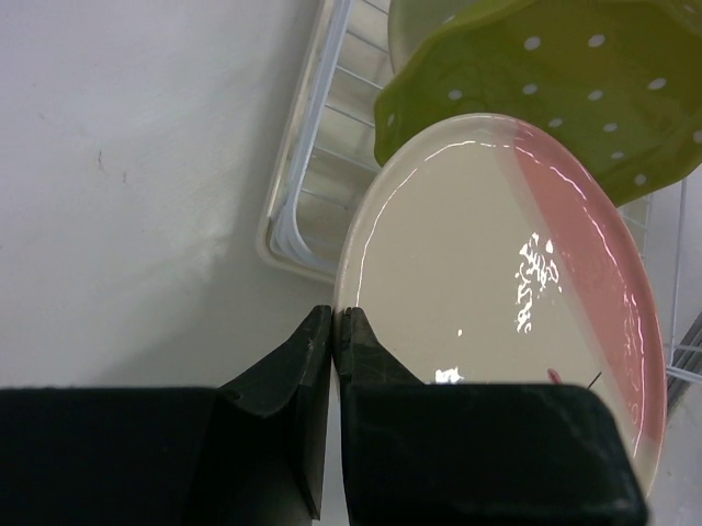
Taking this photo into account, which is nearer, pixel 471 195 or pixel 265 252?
pixel 471 195

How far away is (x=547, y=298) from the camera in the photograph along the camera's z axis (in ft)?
0.689

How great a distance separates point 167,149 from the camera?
28.6 cm

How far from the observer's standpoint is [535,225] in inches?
8.30

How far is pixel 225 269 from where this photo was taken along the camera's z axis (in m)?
0.292

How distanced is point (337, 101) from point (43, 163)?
0.640 ft

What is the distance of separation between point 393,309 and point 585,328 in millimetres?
120

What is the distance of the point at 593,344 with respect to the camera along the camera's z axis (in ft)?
0.720

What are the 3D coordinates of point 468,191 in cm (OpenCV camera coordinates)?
(5.1, -2.8, 18.9)

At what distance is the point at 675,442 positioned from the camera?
0.483m

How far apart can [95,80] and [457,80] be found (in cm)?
22.5

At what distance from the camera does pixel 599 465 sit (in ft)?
0.095

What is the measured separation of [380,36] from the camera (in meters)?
0.336

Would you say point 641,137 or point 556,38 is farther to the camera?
point 641,137

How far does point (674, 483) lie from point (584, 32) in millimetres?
523

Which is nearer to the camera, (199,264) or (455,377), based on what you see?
(455,377)

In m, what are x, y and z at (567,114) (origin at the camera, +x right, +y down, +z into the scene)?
(0.121, -0.079, 0.242)

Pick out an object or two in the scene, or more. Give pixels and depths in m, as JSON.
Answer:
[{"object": "plate", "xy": [482, 296], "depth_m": 0.189}]
